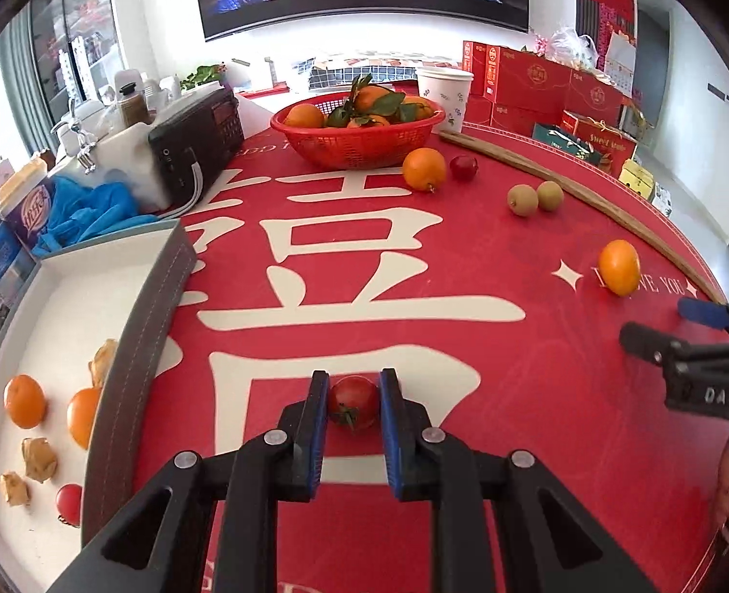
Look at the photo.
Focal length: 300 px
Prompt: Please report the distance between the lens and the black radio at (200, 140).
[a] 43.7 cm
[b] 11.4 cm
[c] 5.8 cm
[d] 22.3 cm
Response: d

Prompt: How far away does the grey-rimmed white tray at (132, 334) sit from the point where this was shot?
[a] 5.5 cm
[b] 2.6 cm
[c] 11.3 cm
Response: c

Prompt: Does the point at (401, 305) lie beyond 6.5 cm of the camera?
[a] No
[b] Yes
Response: b

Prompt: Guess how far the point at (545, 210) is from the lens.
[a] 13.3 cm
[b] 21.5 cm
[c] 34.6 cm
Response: b

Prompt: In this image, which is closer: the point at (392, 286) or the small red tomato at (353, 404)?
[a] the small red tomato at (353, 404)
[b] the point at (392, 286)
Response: a

